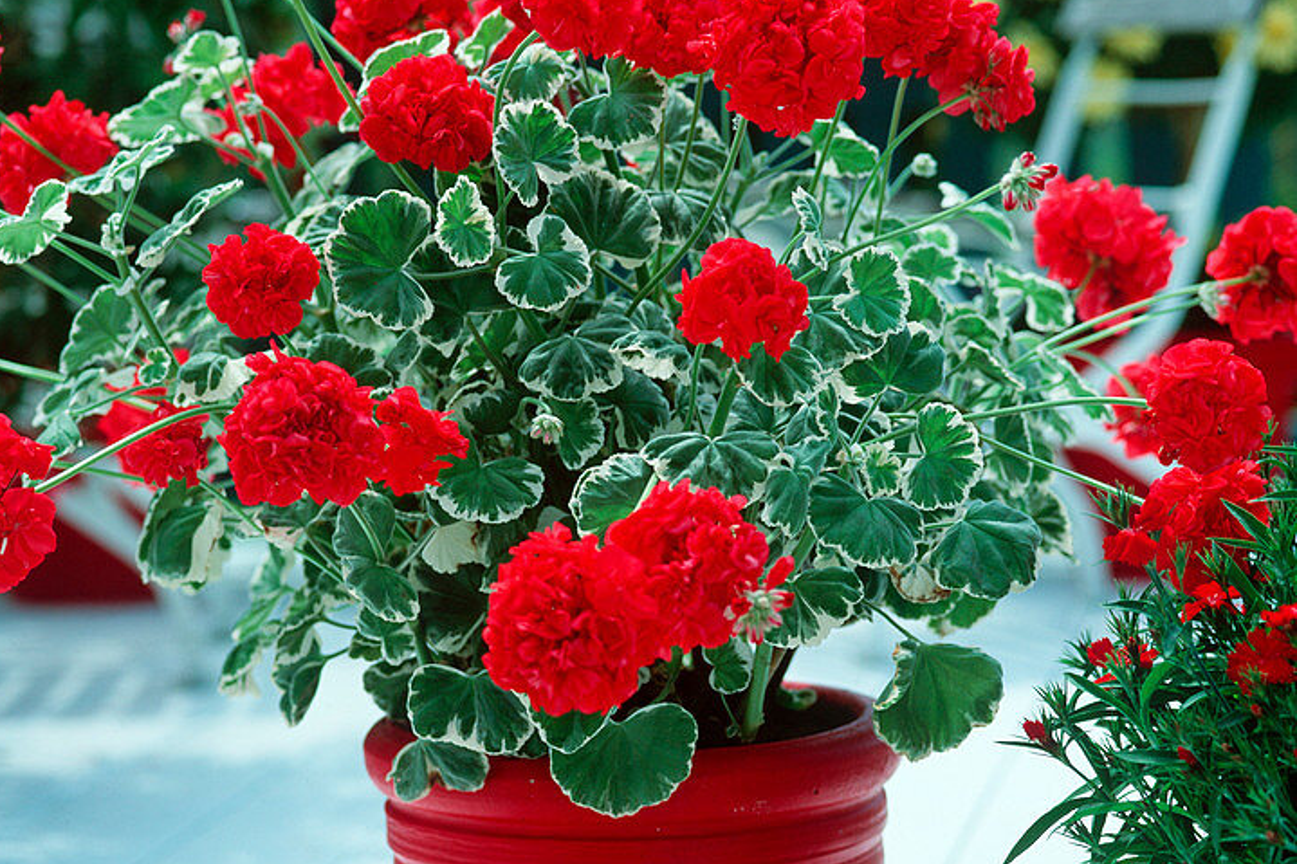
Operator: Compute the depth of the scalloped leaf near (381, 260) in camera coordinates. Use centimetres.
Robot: 161.2cm
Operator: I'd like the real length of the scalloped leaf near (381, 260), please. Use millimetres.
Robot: 65mm
